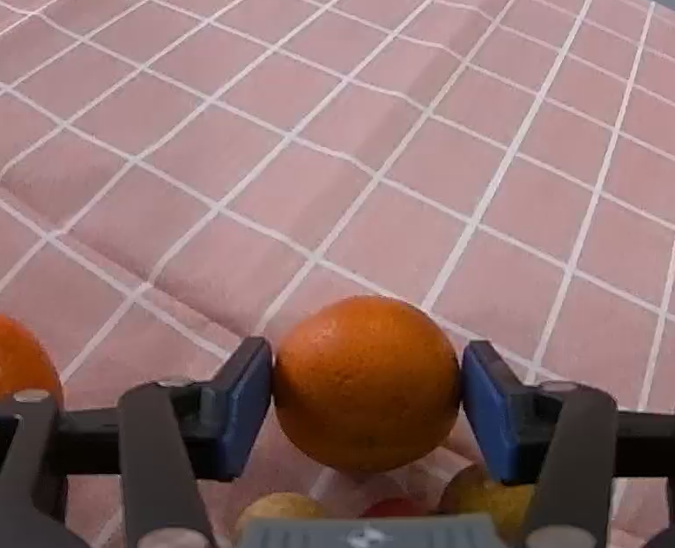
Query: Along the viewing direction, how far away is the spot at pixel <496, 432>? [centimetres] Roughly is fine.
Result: About 11 cm
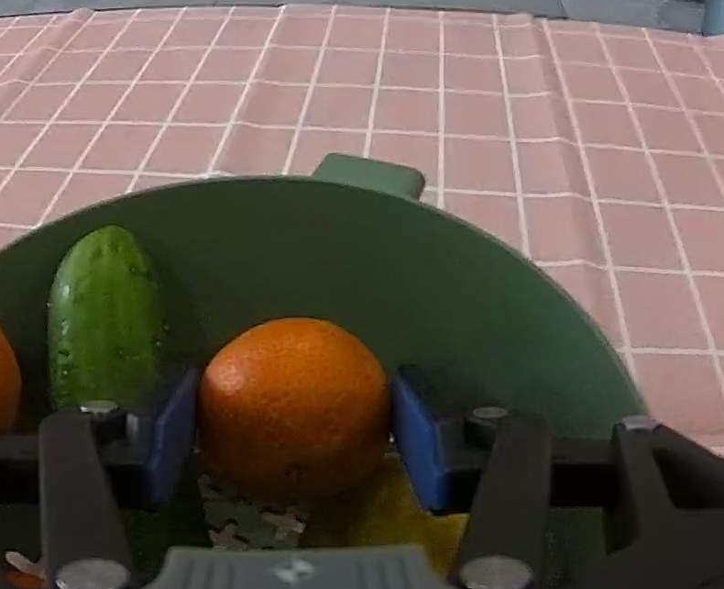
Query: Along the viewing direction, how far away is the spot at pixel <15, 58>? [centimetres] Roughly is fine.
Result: About 43 cm
